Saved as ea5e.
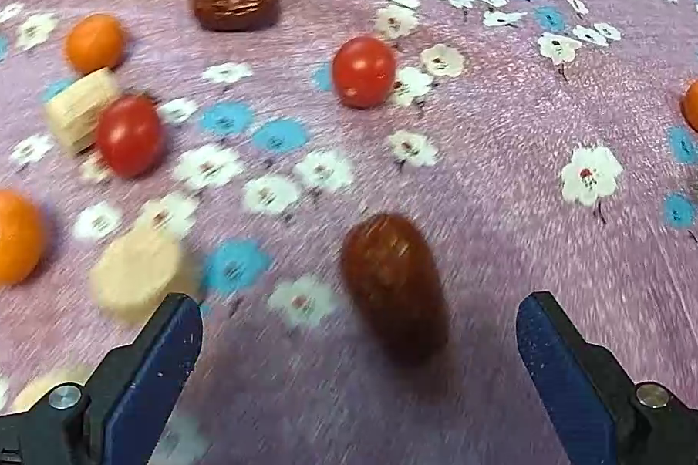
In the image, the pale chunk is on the left.
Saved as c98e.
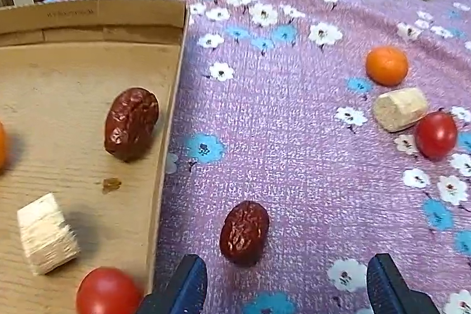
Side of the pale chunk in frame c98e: right.
